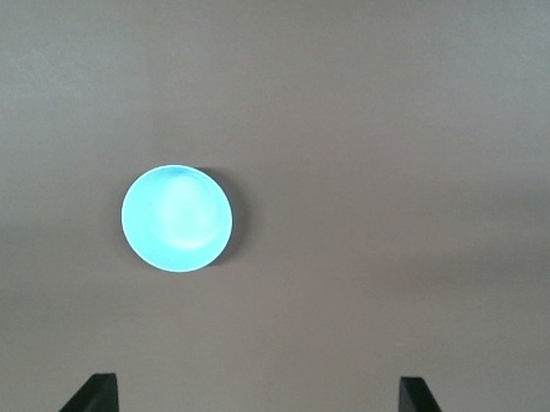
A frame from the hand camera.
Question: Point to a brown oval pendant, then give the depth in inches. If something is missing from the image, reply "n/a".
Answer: n/a

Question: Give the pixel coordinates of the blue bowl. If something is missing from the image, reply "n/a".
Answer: [176, 219]

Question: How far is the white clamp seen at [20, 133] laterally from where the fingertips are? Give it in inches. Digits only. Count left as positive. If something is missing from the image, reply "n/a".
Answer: n/a

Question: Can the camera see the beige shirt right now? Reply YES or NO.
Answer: NO

